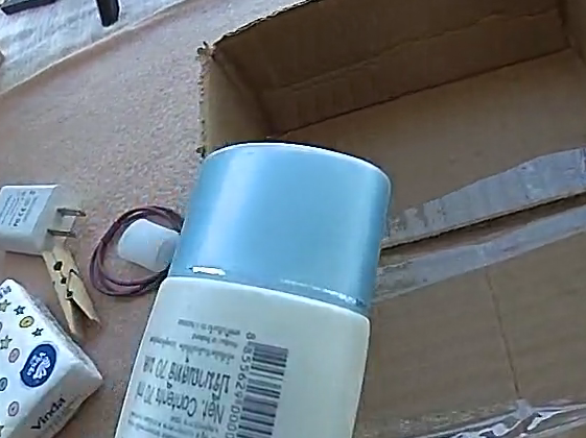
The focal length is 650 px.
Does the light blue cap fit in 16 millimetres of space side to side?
no
